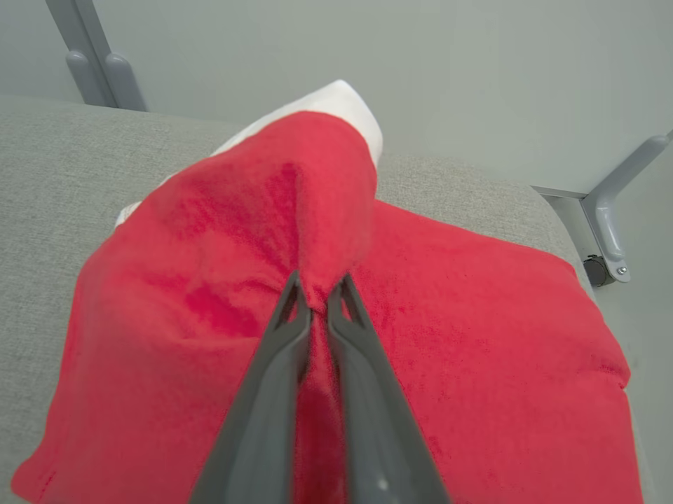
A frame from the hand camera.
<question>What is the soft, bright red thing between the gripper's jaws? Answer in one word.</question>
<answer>Cloth</answer>
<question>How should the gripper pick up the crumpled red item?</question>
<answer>Pinch a fold and lift slowly.</answer>
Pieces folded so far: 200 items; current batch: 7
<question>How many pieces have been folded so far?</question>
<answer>200 items</answer>
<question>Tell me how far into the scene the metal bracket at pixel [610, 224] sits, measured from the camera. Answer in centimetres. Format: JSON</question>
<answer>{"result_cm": 74.1}</answer>
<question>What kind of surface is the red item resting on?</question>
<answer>It is resting on a grey surface with a woven texture.</answer>
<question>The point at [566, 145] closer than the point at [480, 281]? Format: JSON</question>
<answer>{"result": false}</answer>
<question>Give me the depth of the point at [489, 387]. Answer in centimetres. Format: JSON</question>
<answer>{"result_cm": 19.1}</answer>
